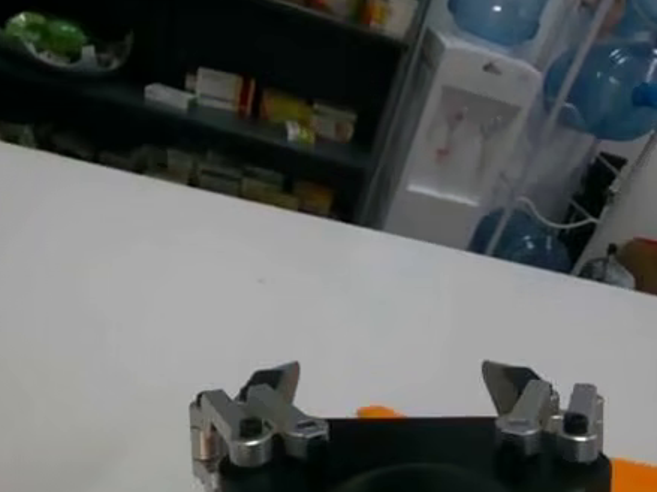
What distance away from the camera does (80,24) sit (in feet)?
5.364

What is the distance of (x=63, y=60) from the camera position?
4.724ft

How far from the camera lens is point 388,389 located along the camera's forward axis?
32.2 cm

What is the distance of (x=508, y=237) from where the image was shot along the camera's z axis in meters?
1.694

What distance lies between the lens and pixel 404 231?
5.144 ft

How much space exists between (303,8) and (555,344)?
4.025 feet

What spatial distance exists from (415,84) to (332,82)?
322 millimetres

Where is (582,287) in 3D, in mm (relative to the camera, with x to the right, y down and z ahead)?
(270, 44, 498)

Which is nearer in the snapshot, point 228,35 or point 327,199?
point 228,35

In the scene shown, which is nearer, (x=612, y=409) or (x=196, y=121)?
(x=612, y=409)

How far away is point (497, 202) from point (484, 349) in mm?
1504

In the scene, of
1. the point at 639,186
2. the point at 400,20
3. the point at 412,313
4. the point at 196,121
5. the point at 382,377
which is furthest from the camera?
the point at 639,186

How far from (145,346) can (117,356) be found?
0.017 meters

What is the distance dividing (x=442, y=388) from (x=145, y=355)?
19.3 centimetres

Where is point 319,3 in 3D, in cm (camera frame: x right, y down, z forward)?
(-2.4, -72.8, 149.5)

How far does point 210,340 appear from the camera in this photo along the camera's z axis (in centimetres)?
32.5

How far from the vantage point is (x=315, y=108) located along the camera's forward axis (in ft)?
5.402

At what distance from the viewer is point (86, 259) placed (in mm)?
361

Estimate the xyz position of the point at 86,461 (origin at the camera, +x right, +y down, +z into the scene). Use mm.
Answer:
(-116, 103, 244)

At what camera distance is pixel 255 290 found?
0.374m

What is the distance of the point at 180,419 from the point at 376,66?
1564 millimetres

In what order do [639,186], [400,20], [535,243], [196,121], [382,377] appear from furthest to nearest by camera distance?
[639,186], [535,243], [196,121], [400,20], [382,377]

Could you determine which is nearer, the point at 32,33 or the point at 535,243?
the point at 32,33
